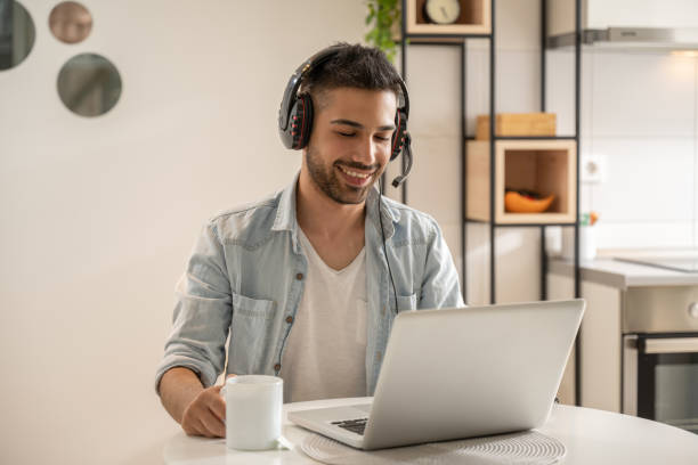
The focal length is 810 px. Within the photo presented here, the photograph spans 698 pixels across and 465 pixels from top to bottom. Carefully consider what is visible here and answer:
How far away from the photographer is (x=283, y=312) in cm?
163

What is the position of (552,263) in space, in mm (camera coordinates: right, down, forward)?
(728, 112, 2900)

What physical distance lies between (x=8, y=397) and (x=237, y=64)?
52.5 inches

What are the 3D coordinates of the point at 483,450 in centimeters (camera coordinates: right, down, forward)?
(18, 29, 109)

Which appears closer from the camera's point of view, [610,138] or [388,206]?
[388,206]

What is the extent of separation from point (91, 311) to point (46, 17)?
0.97 meters

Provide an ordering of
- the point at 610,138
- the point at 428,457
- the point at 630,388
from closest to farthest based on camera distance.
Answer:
the point at 428,457
the point at 630,388
the point at 610,138

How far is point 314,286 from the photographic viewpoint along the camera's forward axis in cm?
167

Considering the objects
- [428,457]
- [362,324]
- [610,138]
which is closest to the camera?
[428,457]

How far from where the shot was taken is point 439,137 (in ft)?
9.39

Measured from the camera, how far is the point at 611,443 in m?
1.14

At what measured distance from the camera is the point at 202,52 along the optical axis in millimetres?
2707

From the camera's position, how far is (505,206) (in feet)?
9.07

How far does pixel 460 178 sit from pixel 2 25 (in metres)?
1.60

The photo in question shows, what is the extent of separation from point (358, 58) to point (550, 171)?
1.36 meters

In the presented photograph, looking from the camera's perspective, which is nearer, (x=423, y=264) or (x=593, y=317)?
(x=423, y=264)

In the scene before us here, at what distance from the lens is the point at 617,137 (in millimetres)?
2967

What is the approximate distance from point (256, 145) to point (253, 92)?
0.18m

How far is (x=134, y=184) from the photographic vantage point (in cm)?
270

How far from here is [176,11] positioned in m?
2.69

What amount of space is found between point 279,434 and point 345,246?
675mm

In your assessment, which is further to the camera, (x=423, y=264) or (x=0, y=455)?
(x=0, y=455)

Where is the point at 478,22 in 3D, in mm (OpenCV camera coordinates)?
(414, -673, 2594)
